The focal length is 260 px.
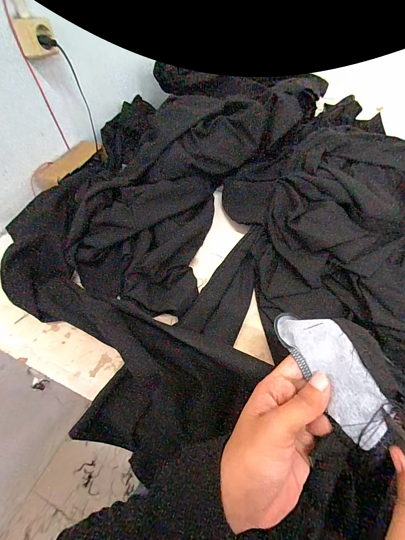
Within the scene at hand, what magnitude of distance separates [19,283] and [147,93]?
716 mm

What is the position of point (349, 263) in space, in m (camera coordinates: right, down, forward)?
(0.221, -0.010, 0.398)

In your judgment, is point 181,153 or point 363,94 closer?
point 181,153

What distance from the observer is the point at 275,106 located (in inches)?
22.52

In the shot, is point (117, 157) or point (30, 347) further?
point (117, 157)

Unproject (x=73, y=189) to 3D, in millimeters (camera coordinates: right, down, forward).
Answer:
(-269, -167, 550)

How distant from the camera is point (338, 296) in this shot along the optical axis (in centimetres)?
39.4

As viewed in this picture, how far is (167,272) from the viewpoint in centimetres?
45.1

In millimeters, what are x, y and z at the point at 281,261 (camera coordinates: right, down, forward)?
(129, -15, 434)

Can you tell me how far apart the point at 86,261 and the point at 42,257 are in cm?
6.9

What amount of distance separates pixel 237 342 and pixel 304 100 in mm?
538

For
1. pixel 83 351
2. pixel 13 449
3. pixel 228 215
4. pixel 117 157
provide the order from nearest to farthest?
1. pixel 83 351
2. pixel 228 215
3. pixel 117 157
4. pixel 13 449

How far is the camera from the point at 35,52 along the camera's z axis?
1.655 feet

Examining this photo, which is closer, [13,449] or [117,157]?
[117,157]

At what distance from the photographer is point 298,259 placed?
427 millimetres

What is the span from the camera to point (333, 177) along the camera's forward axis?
1.472 ft

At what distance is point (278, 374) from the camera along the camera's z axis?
0.721 ft

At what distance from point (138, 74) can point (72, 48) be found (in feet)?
0.687

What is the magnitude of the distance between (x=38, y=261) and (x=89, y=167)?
289 mm

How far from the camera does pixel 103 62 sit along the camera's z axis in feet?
2.331

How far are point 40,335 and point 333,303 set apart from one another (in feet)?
1.507

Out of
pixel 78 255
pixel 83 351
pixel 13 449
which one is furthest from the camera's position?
pixel 13 449

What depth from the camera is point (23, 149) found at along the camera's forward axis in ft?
1.846
